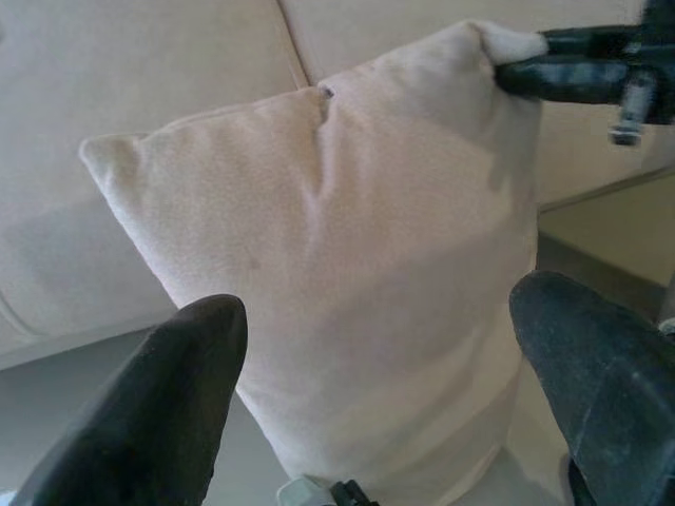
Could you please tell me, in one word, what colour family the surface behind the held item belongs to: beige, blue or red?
Beige
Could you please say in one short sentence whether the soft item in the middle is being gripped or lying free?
It is being gripped at one of its upper corners.
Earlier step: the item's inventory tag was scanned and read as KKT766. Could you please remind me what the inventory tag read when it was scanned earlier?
The inventory tag read KKT766.
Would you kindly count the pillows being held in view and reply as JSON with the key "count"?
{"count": 1}
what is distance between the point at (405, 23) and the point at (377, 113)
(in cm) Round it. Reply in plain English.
The distance separating the point at (405, 23) and the point at (377, 113) is roughly 21 cm.
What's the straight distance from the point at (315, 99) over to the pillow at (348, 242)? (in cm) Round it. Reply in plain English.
A string stretched from the point at (315, 99) to the pillow at (348, 242) would measure 8 cm.
